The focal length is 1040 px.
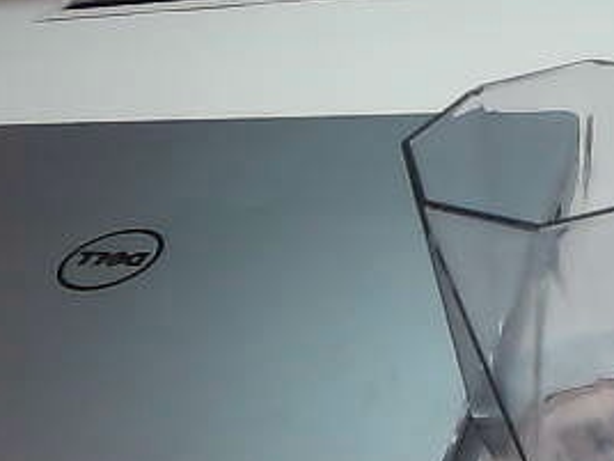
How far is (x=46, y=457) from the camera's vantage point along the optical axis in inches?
12.72

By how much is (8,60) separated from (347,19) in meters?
0.224

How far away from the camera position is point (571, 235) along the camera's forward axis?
207mm

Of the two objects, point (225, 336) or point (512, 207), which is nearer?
point (512, 207)

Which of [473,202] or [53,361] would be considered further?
[53,361]

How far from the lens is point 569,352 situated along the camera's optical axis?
9.00 inches

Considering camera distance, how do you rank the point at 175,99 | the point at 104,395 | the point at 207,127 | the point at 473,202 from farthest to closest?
the point at 175,99, the point at 207,127, the point at 104,395, the point at 473,202

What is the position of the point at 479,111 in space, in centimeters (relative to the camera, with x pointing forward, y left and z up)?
(27.0, -4.5, 3.1)

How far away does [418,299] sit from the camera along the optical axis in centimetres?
34.1

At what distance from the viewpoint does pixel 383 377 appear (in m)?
0.313

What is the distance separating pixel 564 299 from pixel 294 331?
0.139m

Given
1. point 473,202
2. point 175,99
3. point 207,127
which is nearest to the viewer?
point 473,202

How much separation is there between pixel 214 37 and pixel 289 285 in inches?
12.91

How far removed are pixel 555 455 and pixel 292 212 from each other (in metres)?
0.184

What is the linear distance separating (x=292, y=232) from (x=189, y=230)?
0.143 feet

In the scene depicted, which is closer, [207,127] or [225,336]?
[225,336]

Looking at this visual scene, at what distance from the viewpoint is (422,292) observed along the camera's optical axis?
0.344 metres

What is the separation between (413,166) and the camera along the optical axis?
0.804 ft

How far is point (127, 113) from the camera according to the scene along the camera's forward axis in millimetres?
588

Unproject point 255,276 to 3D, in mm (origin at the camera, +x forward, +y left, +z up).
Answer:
(378, 18, -16)

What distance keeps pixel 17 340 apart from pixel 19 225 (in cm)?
8.6

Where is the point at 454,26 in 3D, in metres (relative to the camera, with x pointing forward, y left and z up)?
(0.586, -0.083, 0.115)

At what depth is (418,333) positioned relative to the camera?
12.82 inches
